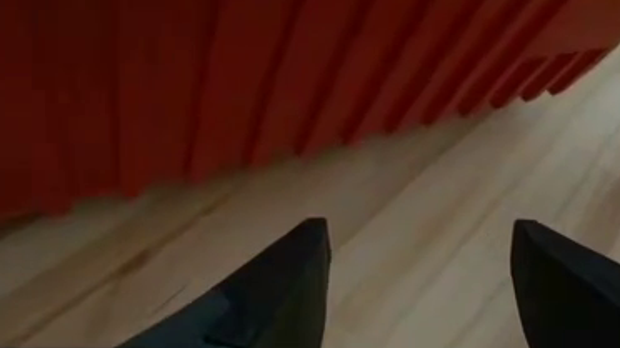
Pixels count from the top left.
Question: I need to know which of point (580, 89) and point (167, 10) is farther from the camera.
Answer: point (580, 89)

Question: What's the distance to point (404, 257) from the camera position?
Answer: 34.5 cm

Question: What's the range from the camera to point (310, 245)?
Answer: 9.2 cm

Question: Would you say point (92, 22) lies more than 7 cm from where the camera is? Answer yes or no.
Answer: yes

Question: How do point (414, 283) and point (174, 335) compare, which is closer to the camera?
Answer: point (174, 335)

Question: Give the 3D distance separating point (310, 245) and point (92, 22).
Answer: 10.9 cm

